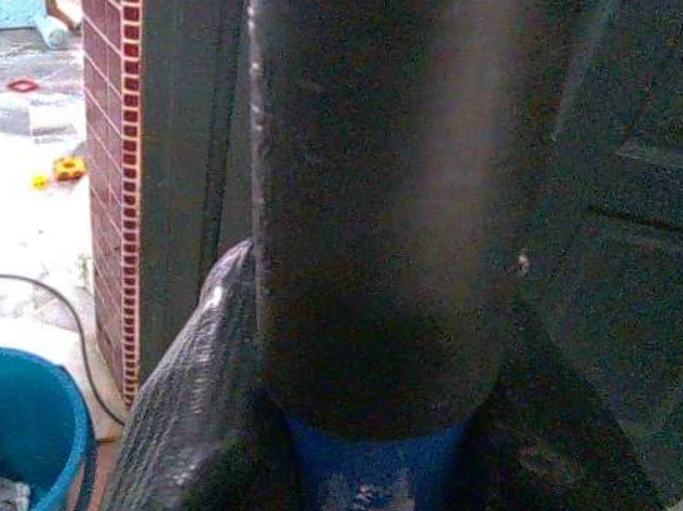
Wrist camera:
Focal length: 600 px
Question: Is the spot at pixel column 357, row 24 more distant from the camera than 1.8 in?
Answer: Yep.

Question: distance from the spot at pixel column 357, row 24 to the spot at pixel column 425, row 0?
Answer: 0.3 in.

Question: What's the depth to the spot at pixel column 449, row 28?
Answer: 2.4 in.

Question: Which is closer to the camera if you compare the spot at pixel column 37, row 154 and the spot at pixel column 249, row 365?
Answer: The spot at pixel column 249, row 365.

